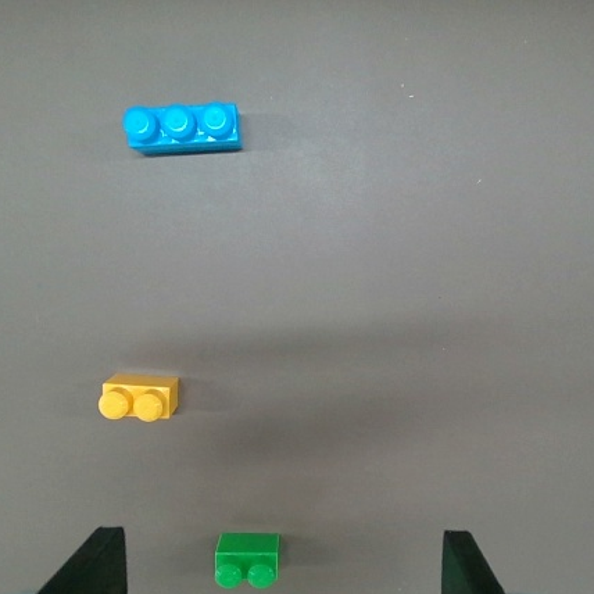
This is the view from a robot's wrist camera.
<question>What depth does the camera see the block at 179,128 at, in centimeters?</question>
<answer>about 44.7 cm</answer>
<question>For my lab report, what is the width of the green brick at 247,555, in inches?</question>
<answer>about 2.5 in</answer>
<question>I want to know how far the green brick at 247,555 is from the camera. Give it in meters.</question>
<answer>about 0.537 m</answer>
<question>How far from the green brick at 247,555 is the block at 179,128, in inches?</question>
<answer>about 16.0 in</answer>
